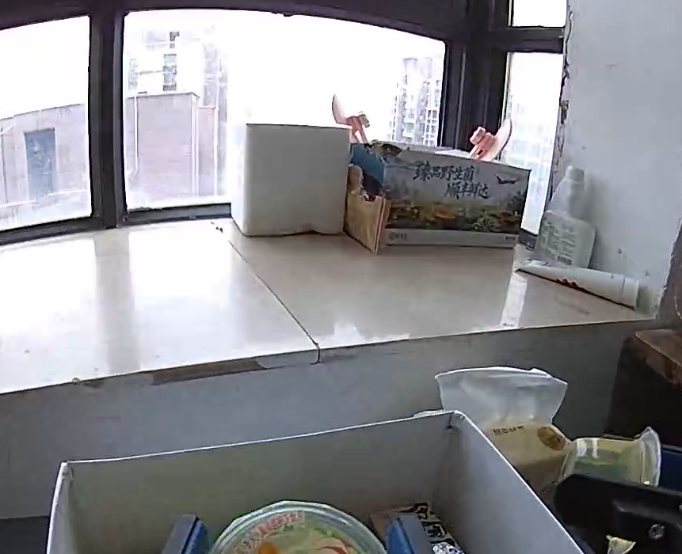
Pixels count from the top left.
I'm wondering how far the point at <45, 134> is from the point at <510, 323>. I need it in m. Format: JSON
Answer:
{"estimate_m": 0.809}
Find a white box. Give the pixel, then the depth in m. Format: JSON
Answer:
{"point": [537, 527], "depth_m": 0.259}
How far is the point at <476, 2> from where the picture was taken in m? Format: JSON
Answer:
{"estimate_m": 0.935}
